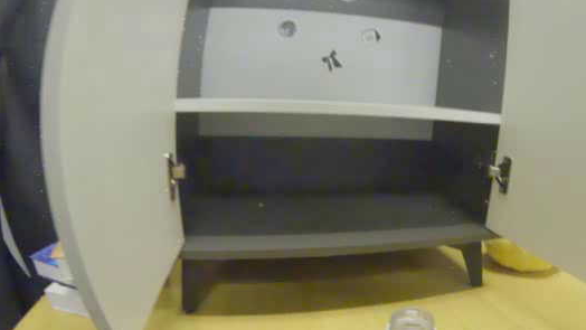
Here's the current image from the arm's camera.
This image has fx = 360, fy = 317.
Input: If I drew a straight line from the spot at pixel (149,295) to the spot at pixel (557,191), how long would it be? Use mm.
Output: 492 millimeters
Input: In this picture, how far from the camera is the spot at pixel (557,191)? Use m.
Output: 0.36 meters
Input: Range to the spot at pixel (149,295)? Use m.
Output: 0.31 meters
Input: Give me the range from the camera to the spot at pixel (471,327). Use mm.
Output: 418 millimeters
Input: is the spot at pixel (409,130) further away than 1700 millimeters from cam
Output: no
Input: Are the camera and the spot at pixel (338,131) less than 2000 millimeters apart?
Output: yes
